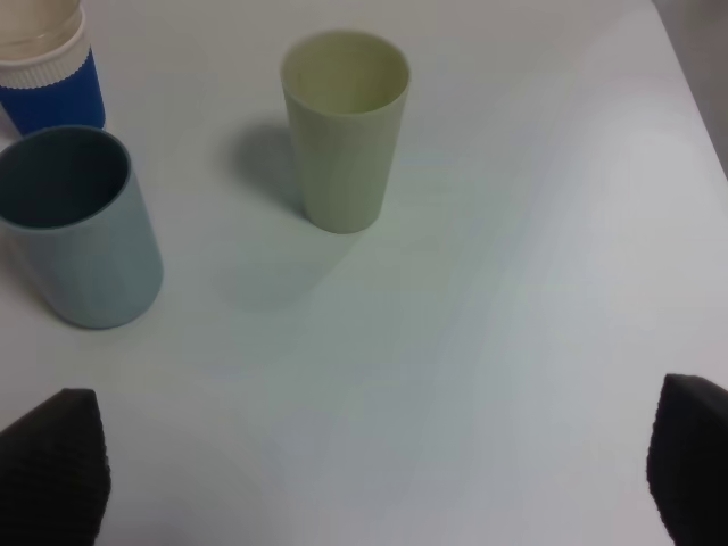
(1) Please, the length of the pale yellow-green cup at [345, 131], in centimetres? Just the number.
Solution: 12.0
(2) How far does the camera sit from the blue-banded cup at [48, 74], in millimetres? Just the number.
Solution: 417
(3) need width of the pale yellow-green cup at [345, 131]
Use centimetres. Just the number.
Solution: 6.2
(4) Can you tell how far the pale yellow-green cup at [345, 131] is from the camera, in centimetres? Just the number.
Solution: 35.9
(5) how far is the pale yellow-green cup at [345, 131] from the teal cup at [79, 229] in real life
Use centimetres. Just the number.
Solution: 13.9
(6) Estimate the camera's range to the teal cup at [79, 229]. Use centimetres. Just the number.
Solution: 31.9
